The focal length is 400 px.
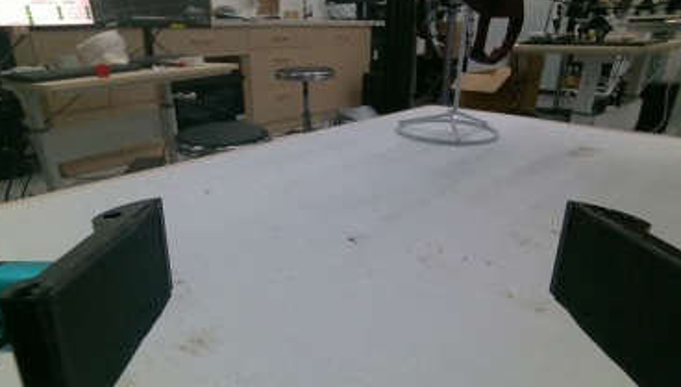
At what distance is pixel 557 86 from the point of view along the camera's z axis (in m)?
3.361

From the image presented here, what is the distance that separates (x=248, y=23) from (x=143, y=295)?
2876mm

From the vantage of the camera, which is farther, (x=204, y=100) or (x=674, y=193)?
(x=204, y=100)

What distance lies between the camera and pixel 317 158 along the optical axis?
17.87 inches

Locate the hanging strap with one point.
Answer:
(495,8)

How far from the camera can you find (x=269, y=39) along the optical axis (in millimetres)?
2781

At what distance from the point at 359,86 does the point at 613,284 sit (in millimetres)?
3543

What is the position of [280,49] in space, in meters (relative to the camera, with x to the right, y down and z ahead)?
(-0.435, -1.036, 2.866)

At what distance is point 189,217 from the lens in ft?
1.022

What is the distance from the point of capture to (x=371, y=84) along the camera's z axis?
3.292 m

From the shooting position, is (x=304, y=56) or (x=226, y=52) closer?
(x=226, y=52)

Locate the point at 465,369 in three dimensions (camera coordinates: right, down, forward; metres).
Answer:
(0.054, 0.076, 0.176)

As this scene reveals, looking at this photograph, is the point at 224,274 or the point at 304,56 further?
the point at 304,56

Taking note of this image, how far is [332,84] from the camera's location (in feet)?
10.730

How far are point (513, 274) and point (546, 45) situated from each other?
2011 millimetres

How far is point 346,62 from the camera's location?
10.852ft

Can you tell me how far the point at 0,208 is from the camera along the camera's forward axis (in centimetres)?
32.5

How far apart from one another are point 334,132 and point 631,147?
1.205 ft
